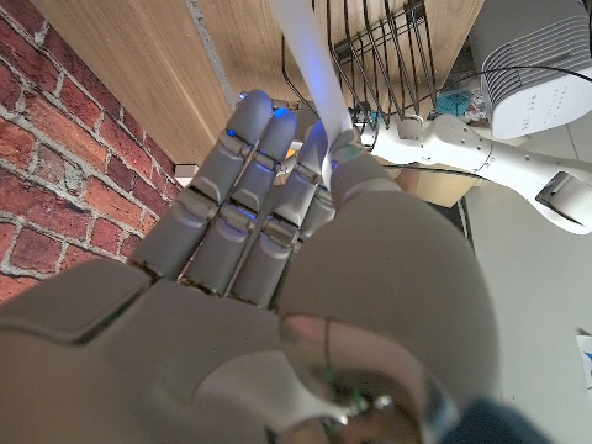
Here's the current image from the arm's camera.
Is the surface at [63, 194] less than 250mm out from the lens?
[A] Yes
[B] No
B
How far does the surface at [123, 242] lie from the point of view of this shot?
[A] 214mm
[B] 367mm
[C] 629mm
C
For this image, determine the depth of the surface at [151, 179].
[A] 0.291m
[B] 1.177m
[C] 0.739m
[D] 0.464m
C
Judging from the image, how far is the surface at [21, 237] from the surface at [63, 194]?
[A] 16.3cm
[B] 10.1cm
B
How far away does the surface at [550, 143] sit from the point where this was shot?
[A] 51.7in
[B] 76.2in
A
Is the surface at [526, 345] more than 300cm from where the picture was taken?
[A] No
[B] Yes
A
